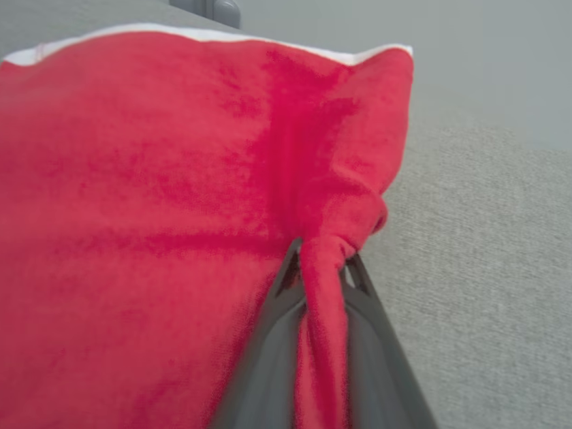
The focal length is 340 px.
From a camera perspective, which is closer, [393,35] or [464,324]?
[464,324]

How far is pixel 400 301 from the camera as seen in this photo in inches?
5.65

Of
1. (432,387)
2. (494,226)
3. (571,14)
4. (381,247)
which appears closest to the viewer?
(432,387)

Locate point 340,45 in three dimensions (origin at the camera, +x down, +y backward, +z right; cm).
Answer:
(-25.3, -49.8, 8.1)

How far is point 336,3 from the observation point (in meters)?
0.462

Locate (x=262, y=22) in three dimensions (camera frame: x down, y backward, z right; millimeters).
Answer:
(-291, -512, -35)

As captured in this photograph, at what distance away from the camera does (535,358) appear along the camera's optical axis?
0.465 ft

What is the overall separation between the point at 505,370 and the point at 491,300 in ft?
0.104

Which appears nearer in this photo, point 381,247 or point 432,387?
point 432,387

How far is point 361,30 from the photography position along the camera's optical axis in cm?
47.9

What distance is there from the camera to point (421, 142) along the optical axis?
21.3 cm

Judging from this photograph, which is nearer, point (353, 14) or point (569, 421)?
point (569, 421)

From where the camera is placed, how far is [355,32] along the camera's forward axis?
0.483 m

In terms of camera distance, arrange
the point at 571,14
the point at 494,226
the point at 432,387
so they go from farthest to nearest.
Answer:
the point at 571,14, the point at 494,226, the point at 432,387

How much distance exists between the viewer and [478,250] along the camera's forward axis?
170mm

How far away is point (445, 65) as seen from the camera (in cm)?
48.3

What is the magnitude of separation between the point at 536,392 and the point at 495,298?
4.2cm

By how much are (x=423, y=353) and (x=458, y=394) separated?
0.77 inches

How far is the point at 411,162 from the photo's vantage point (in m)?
0.198

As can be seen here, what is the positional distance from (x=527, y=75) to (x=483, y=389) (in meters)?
0.507

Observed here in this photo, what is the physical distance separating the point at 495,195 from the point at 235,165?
0.161m

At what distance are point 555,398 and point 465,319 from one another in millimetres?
50

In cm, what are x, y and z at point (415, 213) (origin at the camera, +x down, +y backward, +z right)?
(-0.1, -17.5, 6.9)
